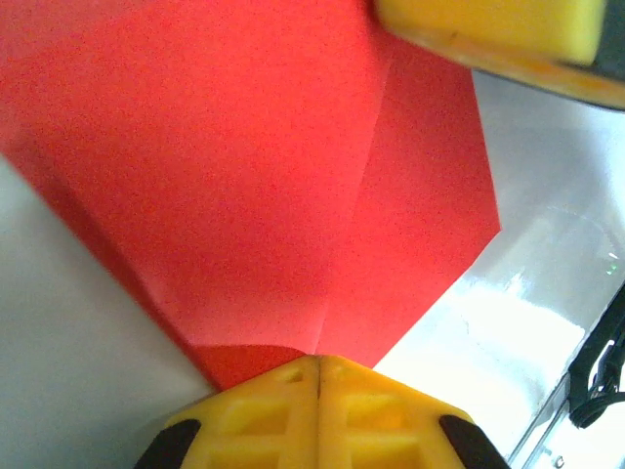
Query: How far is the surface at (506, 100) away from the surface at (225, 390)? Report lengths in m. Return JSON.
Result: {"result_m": 0.11}
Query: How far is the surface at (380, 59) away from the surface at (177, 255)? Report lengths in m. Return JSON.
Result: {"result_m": 0.06}
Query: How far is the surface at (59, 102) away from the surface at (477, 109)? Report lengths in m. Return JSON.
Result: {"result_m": 0.10}
